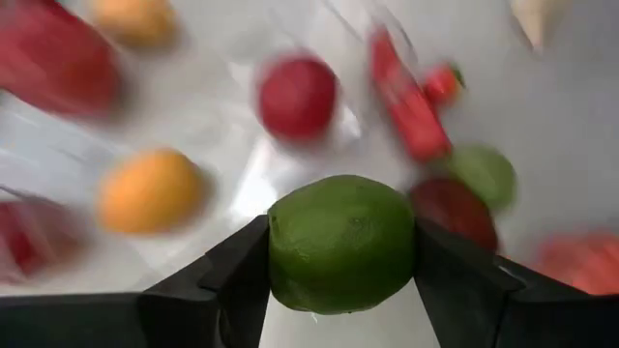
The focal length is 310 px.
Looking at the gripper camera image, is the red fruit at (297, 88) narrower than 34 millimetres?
nope

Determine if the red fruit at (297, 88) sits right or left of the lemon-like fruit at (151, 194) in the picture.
right

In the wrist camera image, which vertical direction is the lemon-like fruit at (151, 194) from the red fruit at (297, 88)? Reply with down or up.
down

